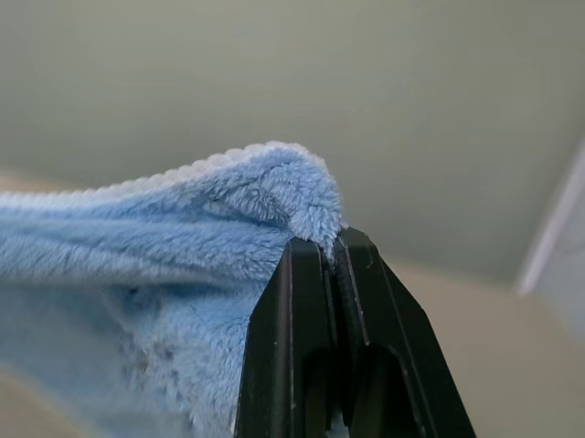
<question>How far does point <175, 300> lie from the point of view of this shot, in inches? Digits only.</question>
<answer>4.3</answer>
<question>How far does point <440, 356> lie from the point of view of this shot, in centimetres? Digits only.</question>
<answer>6.2</answer>
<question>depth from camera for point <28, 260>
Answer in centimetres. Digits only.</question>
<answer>9.8</answer>
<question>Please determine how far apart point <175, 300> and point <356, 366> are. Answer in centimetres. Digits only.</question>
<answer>6.5</answer>
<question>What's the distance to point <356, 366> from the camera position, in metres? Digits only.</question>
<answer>0.063</answer>
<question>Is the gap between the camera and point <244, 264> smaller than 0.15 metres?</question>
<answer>Yes</answer>
